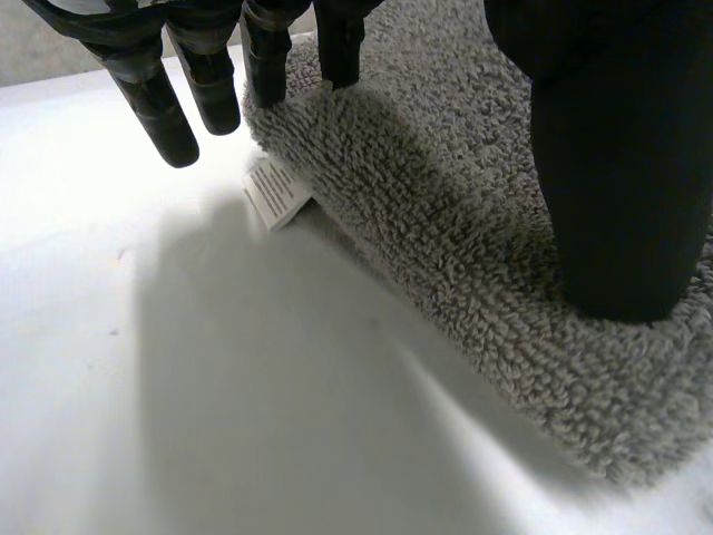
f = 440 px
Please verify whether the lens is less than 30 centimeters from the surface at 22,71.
No.
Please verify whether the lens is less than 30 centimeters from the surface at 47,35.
No.
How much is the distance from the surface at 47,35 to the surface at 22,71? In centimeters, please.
5.6
